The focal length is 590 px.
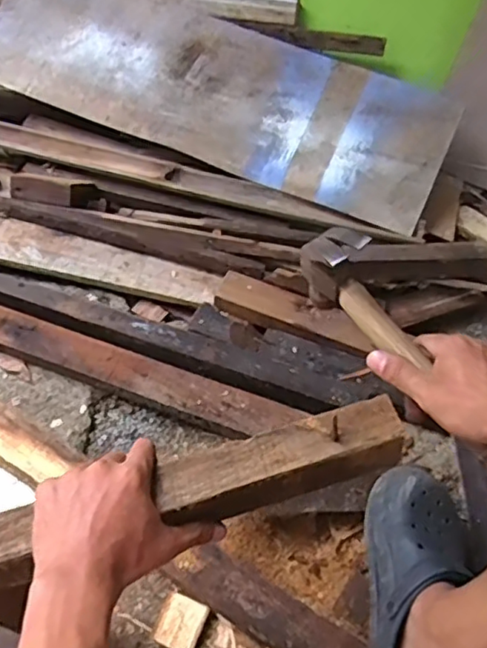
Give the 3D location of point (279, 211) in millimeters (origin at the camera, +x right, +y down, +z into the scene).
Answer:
(64, -204, 1068)

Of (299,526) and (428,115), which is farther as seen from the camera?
(428,115)

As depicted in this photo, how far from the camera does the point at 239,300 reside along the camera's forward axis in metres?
0.967

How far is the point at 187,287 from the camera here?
102.1 centimetres

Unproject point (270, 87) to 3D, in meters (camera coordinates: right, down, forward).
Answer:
(0.052, -0.447, 1.106)

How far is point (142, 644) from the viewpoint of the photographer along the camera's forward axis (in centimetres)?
76.2

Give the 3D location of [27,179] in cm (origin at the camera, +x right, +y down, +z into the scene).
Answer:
(-40.3, -27.0, 109.4)

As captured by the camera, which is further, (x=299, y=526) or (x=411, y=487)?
(x=299, y=526)

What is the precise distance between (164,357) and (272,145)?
0.443 m

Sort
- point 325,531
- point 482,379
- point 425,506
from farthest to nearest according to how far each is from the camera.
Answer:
point 325,531, point 425,506, point 482,379

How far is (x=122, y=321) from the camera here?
92.7 cm

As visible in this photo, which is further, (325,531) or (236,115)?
(236,115)

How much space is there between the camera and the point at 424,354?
47.9cm

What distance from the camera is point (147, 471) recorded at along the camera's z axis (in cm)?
45.3

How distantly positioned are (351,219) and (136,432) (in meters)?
0.520

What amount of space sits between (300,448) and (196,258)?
23.62 inches

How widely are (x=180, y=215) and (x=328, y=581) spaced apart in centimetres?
65.0

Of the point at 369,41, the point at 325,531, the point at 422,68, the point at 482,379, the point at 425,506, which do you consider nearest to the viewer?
the point at 482,379

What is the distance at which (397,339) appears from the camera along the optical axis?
18.98 inches

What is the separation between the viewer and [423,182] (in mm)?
1051

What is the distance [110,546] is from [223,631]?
1.422ft

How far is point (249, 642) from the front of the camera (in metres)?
0.748

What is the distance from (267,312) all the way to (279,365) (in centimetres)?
10.0
